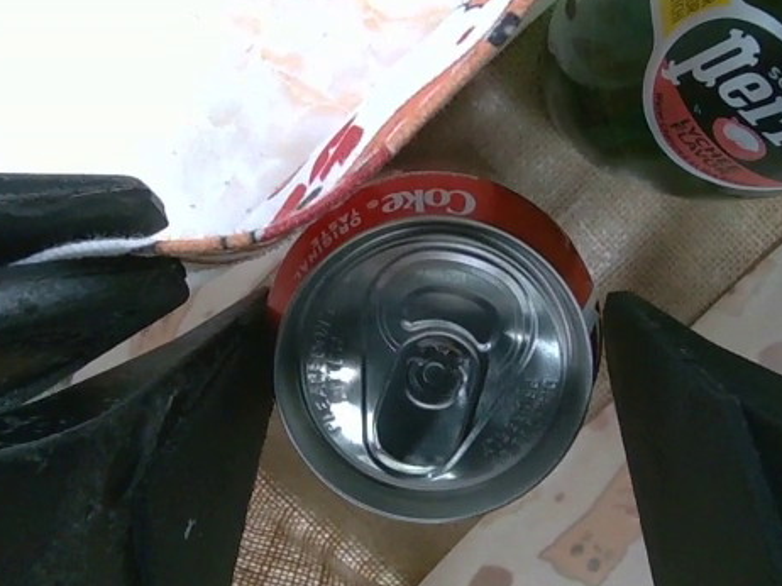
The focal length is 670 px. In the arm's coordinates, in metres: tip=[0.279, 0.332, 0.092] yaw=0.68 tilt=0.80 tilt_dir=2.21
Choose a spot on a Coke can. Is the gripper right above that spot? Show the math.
Coke can: pixel (430, 368)
Where the gripper would land: (447, 302)
Offset right in the image ≈ -0.005 m
Offset up in the image ≈ -0.004 m
Image right, in the arm's axes = (cos(yaw), sin(yaw)) = (cos(0.68), sin(0.68)) = (0.778, 0.629)
Image up, in the arm's axes = (-sin(yaw), cos(yaw)) = (-0.629, 0.778)
Move = offset right × image right + offset up × image up = -0.005 × (0.778, 0.629) + (-0.004) × (-0.629, 0.778) = (-0.001, -0.006) m
New position = tip + move = (0.279, 0.332) + (-0.001, -0.006) = (0.278, 0.326) m
Length of the move = √((-0.001)² + (-0.006)²) = 0.006 m
Lined up (within 0.02 m)? 0.006 < 0.02, so yes
